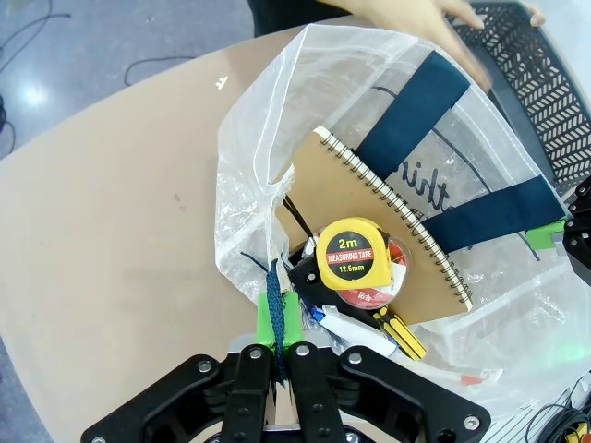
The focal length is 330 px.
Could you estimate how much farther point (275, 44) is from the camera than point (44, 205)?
7.1 cm, approximately.
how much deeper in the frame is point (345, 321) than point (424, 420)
Point (345, 321) is 18.0 cm farther back.
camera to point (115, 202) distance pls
Roughly 35.6 cm from the viewpoint.
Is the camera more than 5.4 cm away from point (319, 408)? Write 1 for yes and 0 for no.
1
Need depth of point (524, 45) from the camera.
Its depth is about 33.2 cm.
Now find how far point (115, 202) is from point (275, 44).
That's roughly 29.3 cm.
